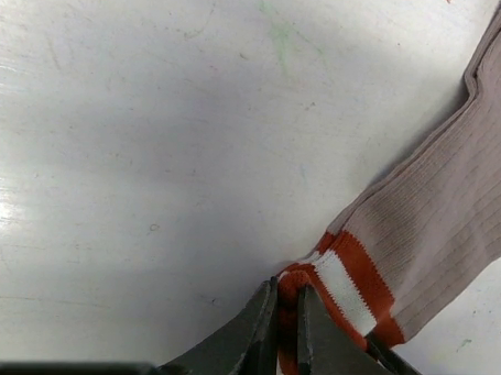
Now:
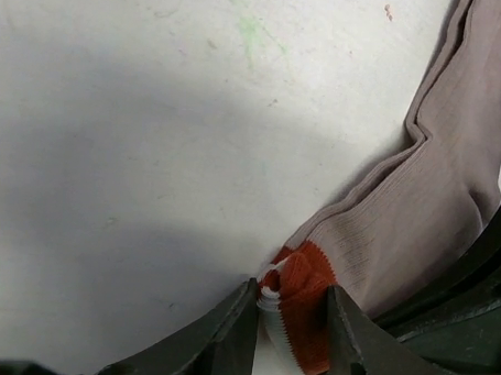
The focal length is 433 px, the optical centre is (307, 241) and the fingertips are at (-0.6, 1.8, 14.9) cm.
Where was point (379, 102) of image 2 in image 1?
[434, 93]
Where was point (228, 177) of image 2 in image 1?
[264, 181]
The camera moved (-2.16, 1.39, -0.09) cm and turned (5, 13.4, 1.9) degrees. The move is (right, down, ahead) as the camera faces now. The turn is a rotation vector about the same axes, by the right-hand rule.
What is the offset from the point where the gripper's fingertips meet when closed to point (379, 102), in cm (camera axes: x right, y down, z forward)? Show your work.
Same point in image 1: (434, 93)
Lens distortion: small
Corrected for the turn = (434, 93) rotated by (-5, -13.4, -1.9) degrees = (323, 137)
Parallax in x = 323 - 379 = -56 px
Pixels from centre = 323 - 307 = 16 px
Depth = (focal length × move right - pixels from centre × move ahead) / parallax = (433 × (-2.16) - 16 × (-0.09)) / (-56) = (-935.28 - (-1.44)) / (-56) = -933.84 / (-56) = 16.7 cm
Right of the camera = (x - centre x) × depth / focal length = (379 - 307) × 16.7 / 433 = 2.8 cm
Down from the camera = (y - centre y) × depth / focal length = (102 - 241) × 16.7 / 433 = -5.4 cm
From the fingertips = (right, down, depth) - fingertips = (2.8, -5.4, 16.7) - (-0.6, 1.8, 14.9) = (3.4, -7.2, 1.8) cm
Between the fingers? no
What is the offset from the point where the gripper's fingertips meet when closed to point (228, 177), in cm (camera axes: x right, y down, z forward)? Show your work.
Same point in image 1: (264, 181)
Lens distortion: small
Corrected for the turn = (264, 181) rotated by (-5, -13.4, -1.9) degrees = (157, 220)
Parallax in x = 157 - 228 = -71 px
Pixels from centre = 157 - 307 = -150 px
Depth = (focal length × move right - pixels from centre × move ahead) / parallax = (433 × (-2.16) - (-150) × (-0.09)) / (-71) = (-935.28 - 13.5) / (-71) = -948.78 / (-71) = 13.4 cm
Right of the camera = (x - centre x) × depth / focal length = (228 - 307) × 13.4 / 433 = -2.4 cm
Down from the camera = (y - centre y) × depth / focal length = (177 - 241) × 13.4 / 433 = -2.0 cm
From the fingertips = (right, down, depth) - fingertips = (-2.4, -2.0, 13.4) - (-0.6, 1.8, 14.9) = (-1.8, -3.8, -1.5) cm
Between the fingers? no
